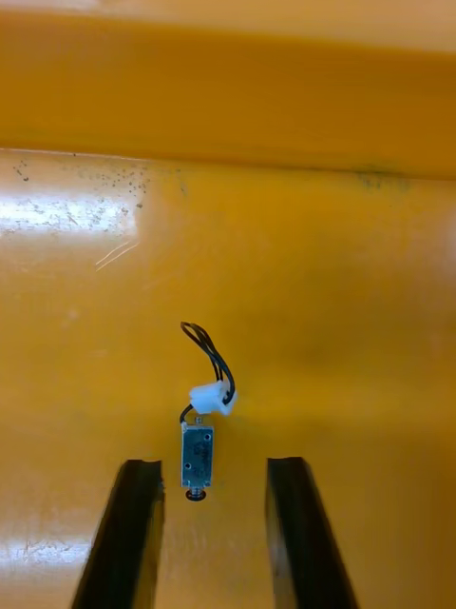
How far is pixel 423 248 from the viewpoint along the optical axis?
0.129 meters

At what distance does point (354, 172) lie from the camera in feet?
0.412

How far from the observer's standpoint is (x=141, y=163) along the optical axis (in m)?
0.123

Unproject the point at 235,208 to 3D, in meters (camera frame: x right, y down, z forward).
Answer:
(0.005, -0.029, 0.125)

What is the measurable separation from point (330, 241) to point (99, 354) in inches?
3.48

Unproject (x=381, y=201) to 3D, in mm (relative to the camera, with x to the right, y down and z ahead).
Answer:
(55, -32, 127)

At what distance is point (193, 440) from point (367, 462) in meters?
0.065

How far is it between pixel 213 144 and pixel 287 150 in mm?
22

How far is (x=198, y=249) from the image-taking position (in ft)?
0.414

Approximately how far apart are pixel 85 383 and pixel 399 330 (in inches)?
4.41

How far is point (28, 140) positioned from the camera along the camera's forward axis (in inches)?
4.52

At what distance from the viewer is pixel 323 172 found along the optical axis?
12.5 cm

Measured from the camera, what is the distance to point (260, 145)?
0.360 feet

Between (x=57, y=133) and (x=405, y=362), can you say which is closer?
(x=57, y=133)

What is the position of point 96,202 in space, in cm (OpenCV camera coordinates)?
(-4.1, -3.1, 12.4)

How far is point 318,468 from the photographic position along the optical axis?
13.6cm

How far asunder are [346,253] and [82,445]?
11.5 centimetres

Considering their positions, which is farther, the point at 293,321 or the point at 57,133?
the point at 293,321

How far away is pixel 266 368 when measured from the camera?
131 millimetres

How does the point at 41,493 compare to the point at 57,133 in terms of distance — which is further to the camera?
the point at 41,493
